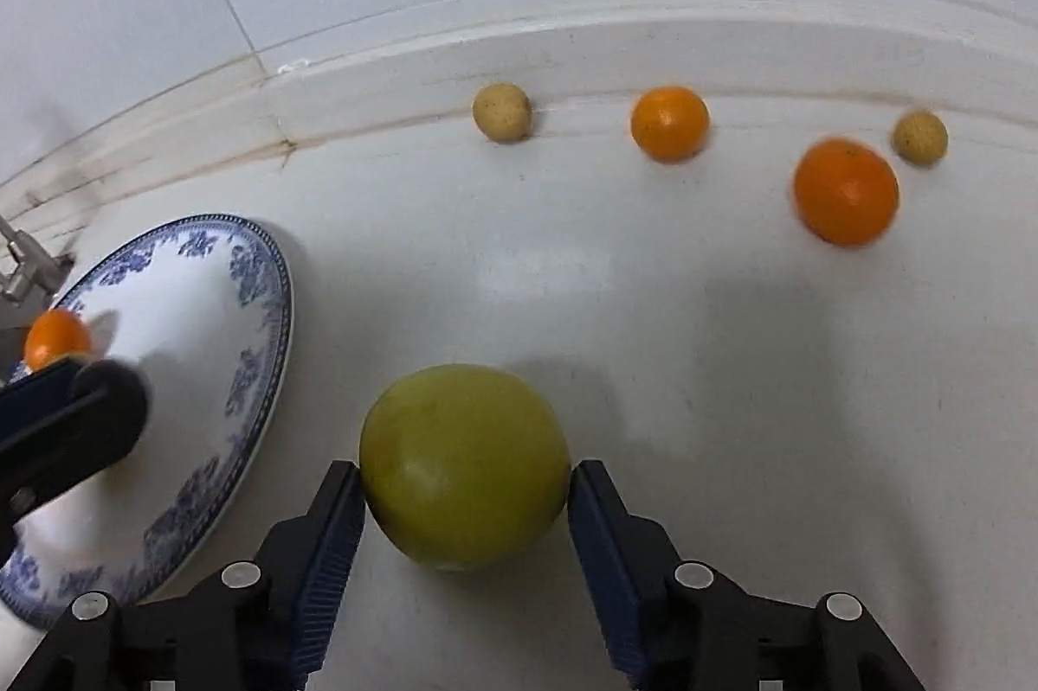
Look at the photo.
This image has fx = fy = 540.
Width across the yellow-green fruit at column 464, row 451, please. Tell me briefly.

It's about 4.4 cm across.

How far off is the yellow-green fruit at column 464, row 451 from the small orange at column 844, row 182? Tell me briefly.

About 15.1 cm.

Let me know the depth of the plate. Tell me briefly.

It's 22.6 cm away.

